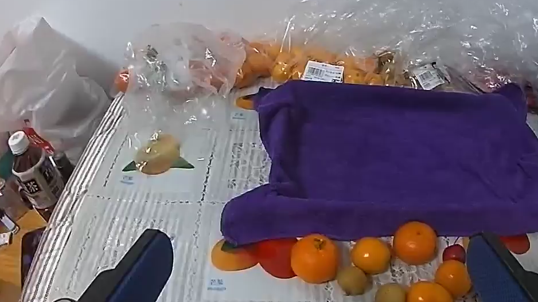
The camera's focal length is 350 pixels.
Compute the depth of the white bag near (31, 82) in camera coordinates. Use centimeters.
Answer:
roughly 41.0 centimeters
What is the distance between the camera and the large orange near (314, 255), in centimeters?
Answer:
roughly 27.8 centimeters
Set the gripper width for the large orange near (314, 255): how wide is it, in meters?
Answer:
roughly 0.040 meters
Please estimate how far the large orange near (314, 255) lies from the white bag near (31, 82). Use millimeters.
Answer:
roughly 501 millimeters
